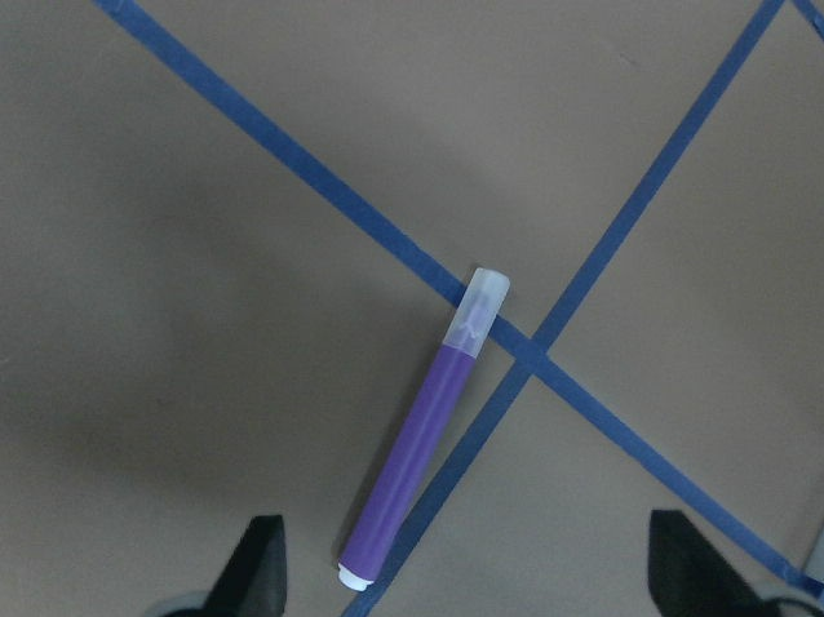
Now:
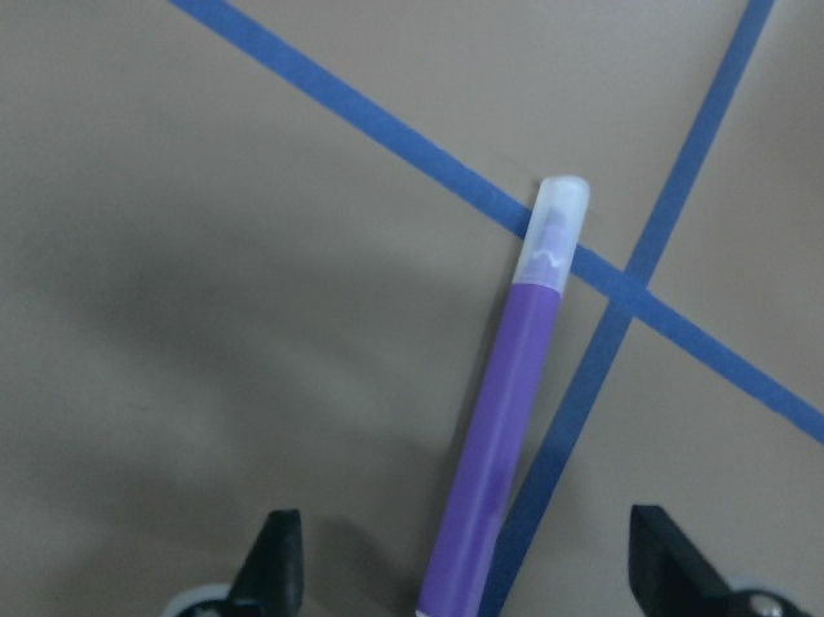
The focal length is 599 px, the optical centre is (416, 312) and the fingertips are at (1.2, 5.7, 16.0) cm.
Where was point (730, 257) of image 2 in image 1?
[617, 335]
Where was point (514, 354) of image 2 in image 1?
[434, 395]
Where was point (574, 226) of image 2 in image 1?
[493, 308]
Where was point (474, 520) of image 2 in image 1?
[386, 508]
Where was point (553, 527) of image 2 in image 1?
[446, 518]
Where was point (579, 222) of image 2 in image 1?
[498, 305]
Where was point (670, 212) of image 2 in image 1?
[576, 297]
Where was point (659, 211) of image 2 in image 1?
[567, 295]
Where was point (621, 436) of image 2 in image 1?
[507, 460]
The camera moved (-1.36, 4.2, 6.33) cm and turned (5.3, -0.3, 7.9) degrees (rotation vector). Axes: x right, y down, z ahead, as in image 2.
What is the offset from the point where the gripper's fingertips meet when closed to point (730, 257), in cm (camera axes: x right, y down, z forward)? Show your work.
In image 1: (617, 335)
Lens distortion: small
Corrected for the turn = (617, 335) rotated by (-5.3, 0.3, -7.9) degrees = (627, 362)
Shift in y = 362 − 257 = 105 px
Pixels from centre = 362 − 312 = 50 px
Depth = (focal length × move down − pixels from centre × move ahead) ÷ shift = (599 × 4.2 − 50 × 6.33) ÷ 105 = (2515.8 − 316.5) ÷ 105 = 2199.3 ÷ 105 = 20.9 cm
Right of the camera = (x − centre x) × depth ÷ focal length = (730 − 416) × 20.9 ÷ 599 = 11.0 cm
Down from the camera = (y − centre y) × depth ÷ focal length = (257 − 312) × 20.9 ÷ 599 = -1.9 cm
From the fingertips = (right, down, depth) − fingertips = (11.0, -1.9, 20.9) − (1.2, 5.7, 16.0) = (9.8, -7.6, 4.9) cm
Would the fingertips close on that exact spot? no
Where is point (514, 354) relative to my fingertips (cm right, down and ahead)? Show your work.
In image 1: (434, 395)
Lens distortion: small
Corrected for the turn = (434, 395) rotated by (-5.3, 0.3, -7.9) degrees = (453, 449)
Shift in y = 449 − 354 = 95 px
Pixels from centre = 449 − 312 = 137 px
Depth = (focal length × move down − pixels from centre × move ahead) ÷ shift = (599 × 4.2 − 137 × 6.33) ÷ 95 = (2515.8 − 867.21) ÷ 95 = 1648.59 ÷ 95 = 17.4 cm
Right of the camera = (x − centre x) × depth ÷ focal length = (514 − 416) × 17.4 ÷ 599 = 2.8 cm
Down from the camera = (y − centre y) × depth ÷ focal length = (354 − 312) × 17.4 ÷ 599 = 1.2 cm
From the fingertips = (right, down, depth) − fingertips = (2.8, 1.2, 17.4) − (1.2, 5.7, 16.0) = (1.6, -4.5, 1.4) cm
Would the fingertips close on that exact spot? no
